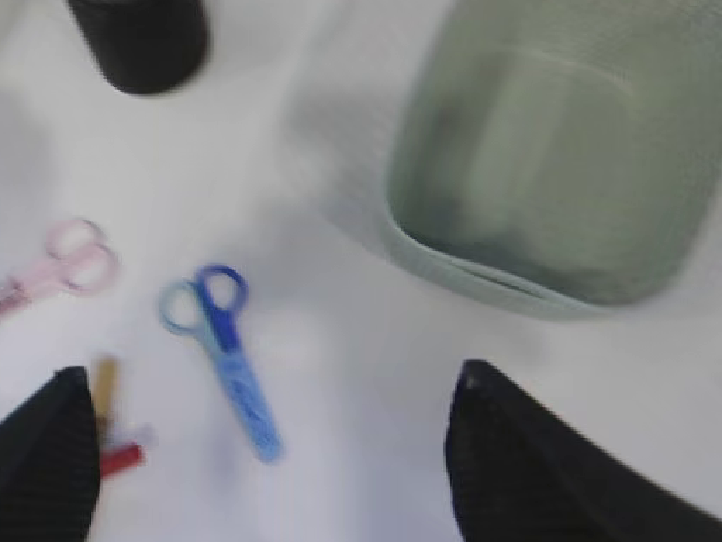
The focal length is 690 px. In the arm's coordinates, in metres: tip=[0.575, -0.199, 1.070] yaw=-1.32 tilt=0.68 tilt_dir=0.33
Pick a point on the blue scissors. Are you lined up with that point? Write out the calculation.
Blue scissors: pixel (213, 328)
Where the gripper would land if lowered straight down: (289, 406)
Error right in the image ≈ -0.044 m
Error up in the image ≈ 0.044 m
Image right, in the arm's axes = (cos(yaw), sin(yaw)) = (cos(-1.32), sin(-1.32)) = (0.248, -0.969)
Image up, in the arm's axes = (-sin(yaw), cos(yaw)) = (0.969, 0.248)
Move = error right · image right + error up · image up = -0.044 · (0.248, -0.969) + 0.044 · (0.969, 0.248) = (0.032, 0.054) m
Target = tip + move = (0.575, -0.199) + (0.032, 0.054) = (0.607, -0.145) m
Distance to move = √(0.032² + 0.054²) = 0.063 m
Lined up (within 0.02 m)? 0.063 ≥ 0.02, so no
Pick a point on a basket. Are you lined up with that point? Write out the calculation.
Basket: pixel (555, 176)
Where the gripper would land if lowered straight down: (289, 406)
Error right in the image ≈ 0.166 m
Error up in the image ≈ 0.137 m
Image right, in the arm's axes = (cos(yaw), sin(yaw)) = (cos(-1.32), sin(-1.32)) = (0.248, -0.969)
Image up, in the arm's axes = (-sin(yaw), cos(yaw)) = (0.969, 0.248)
Move = error right · image right + error up · image up = 0.166 · (0.248, -0.969) + 0.137 · (0.969, 0.248) = (0.174, -0.127) m
Target = tip + move = (0.575, -0.199) + (0.174, -0.127) = (0.749, -0.326) m
Distance to move = √(0.174² + (-0.127)²) = 0.215 m
Lined up (within 0.02 m)? 0.215 ≥ 0.02, so no
